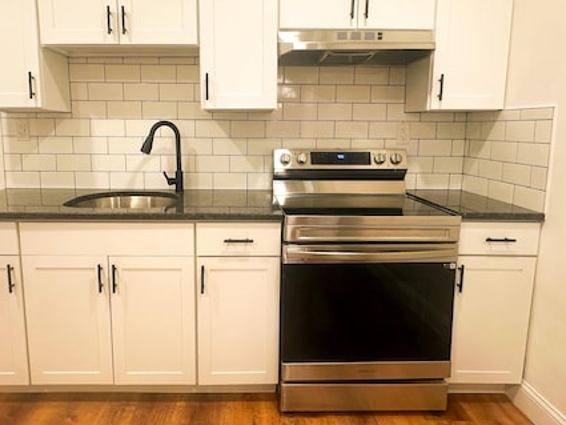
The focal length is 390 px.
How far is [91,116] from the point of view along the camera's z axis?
2.16 m

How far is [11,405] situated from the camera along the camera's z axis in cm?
184

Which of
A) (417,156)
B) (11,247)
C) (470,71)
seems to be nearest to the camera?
(11,247)

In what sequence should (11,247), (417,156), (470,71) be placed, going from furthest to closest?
(417,156), (470,71), (11,247)

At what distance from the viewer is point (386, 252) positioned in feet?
5.81

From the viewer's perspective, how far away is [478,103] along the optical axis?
203cm

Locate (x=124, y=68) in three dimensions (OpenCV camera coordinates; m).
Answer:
(-0.92, -0.83, 2.12)

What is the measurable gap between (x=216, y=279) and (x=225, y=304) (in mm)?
128

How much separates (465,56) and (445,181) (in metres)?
0.76

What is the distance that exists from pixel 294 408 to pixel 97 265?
3.65 ft

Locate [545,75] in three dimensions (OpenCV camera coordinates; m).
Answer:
(1.14, -0.61, 1.79)

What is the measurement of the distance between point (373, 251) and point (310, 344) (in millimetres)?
510

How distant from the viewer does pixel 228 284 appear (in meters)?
1.81

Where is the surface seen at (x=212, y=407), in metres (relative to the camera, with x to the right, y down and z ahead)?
(-0.35, 0.92, 1.92)

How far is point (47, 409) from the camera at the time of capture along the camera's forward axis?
183cm

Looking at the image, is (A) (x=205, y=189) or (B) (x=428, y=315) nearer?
(B) (x=428, y=315)

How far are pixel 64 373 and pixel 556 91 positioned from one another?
254cm

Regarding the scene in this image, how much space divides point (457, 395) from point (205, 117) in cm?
197

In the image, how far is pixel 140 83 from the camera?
2.15m

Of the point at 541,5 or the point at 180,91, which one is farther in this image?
the point at 180,91

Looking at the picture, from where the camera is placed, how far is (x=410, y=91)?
223 centimetres

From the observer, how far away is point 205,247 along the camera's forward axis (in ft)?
5.78

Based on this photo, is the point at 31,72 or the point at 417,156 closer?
the point at 31,72
